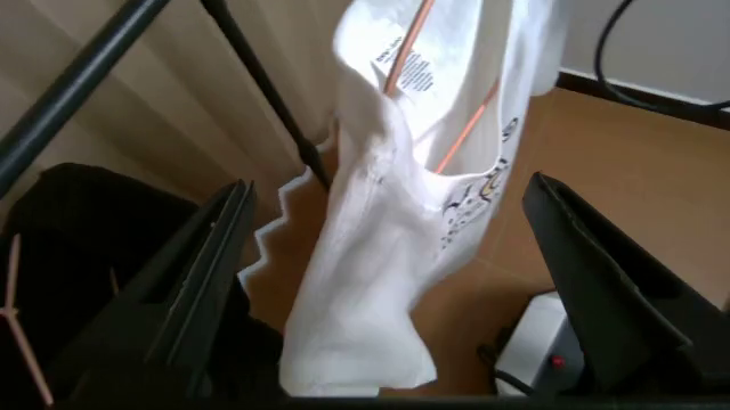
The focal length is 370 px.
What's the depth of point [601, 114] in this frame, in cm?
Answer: 146.7 centimetres
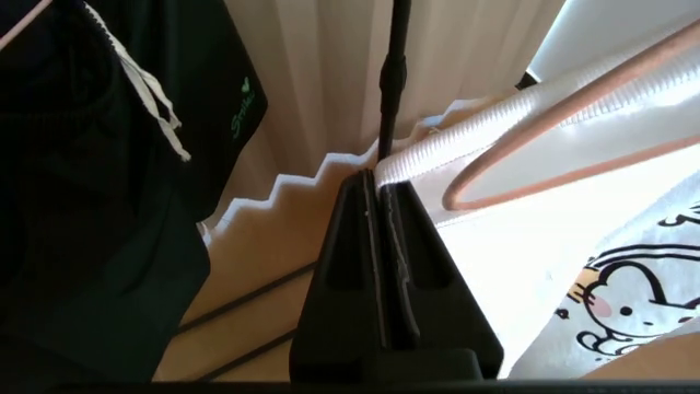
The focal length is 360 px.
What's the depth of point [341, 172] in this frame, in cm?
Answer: 137.6 centimetres
